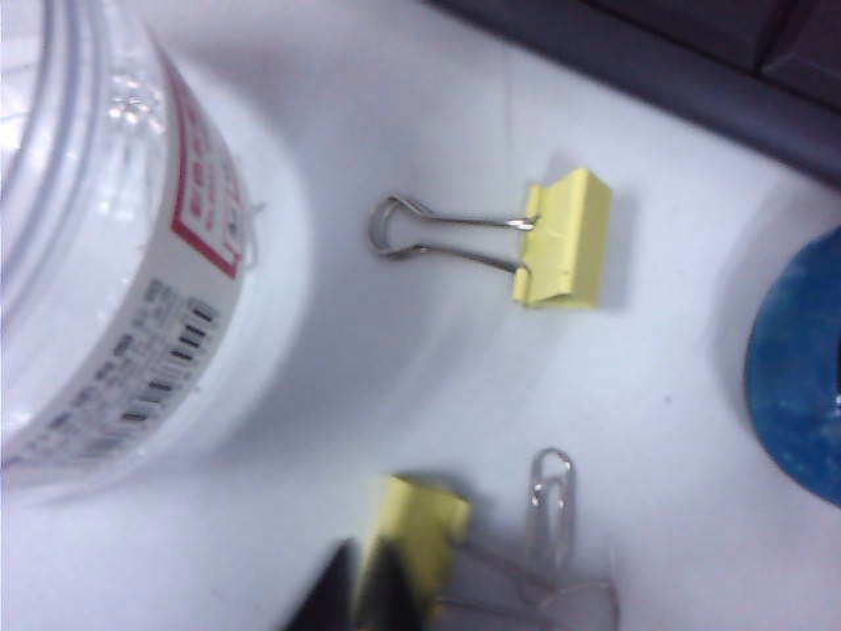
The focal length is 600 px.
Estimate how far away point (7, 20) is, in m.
0.142
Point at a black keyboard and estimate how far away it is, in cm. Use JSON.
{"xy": [749, 69], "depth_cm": 11.5}
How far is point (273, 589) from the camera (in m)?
0.114
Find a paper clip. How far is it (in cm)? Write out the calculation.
Position in the image: (556, 272)
Endpoints: (368, 231), (606, 238)
Apparent size = √((606 - 368)² + (238 - 231)²) = 238 px
True size ≈ 4.9 cm
Distance from the camera = focal length × true size / apparent size = 600 × 4.9 / 238 = 12.4 cm
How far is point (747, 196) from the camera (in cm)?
12.7
